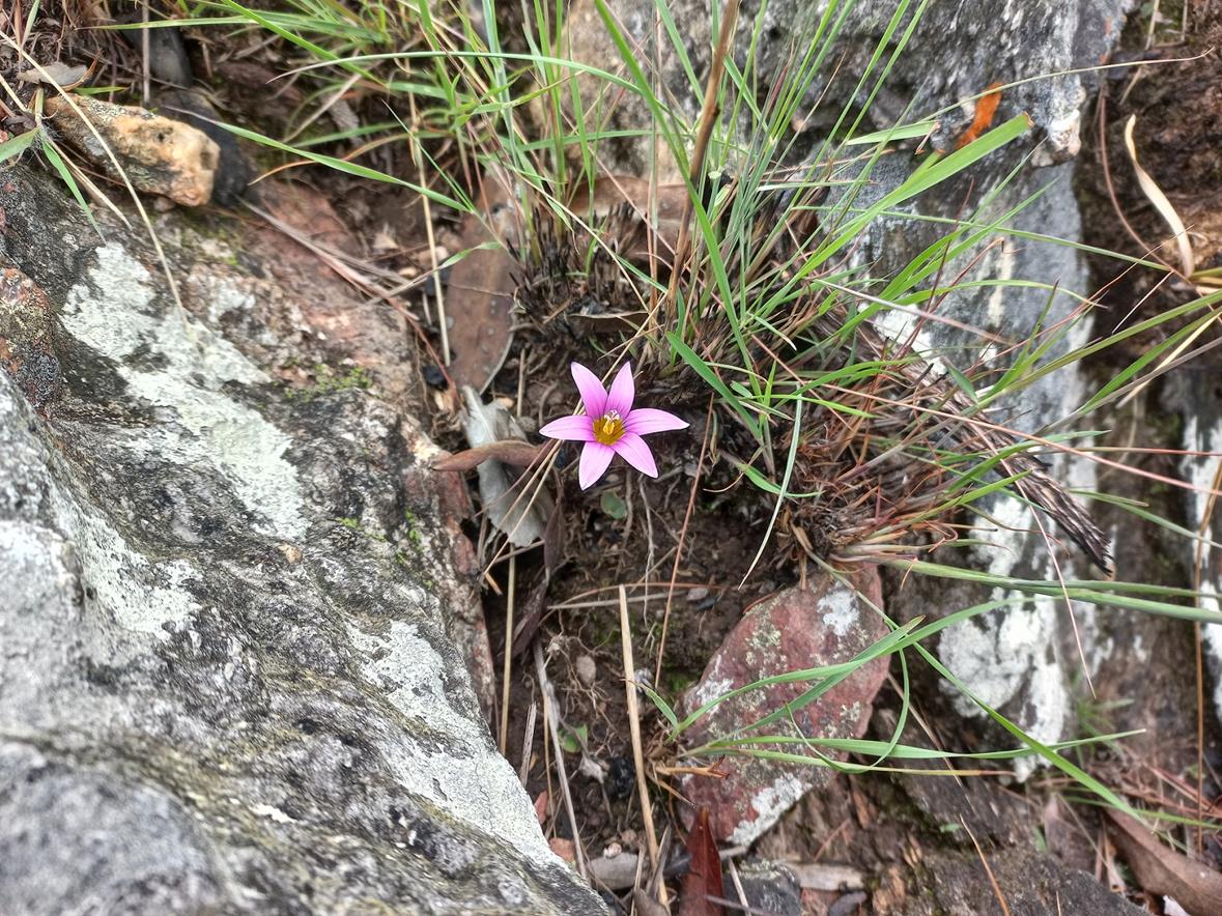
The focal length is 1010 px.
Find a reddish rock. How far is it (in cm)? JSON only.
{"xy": [780, 652], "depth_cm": 20.0}
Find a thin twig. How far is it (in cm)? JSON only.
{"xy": [682, 538], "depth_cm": 20.3}
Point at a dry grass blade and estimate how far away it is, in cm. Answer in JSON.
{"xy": [559, 753], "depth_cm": 19.6}
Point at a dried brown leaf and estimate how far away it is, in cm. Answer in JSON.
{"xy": [483, 289], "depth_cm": 22.0}
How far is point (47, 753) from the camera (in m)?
0.119
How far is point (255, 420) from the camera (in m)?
0.182
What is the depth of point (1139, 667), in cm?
24.9
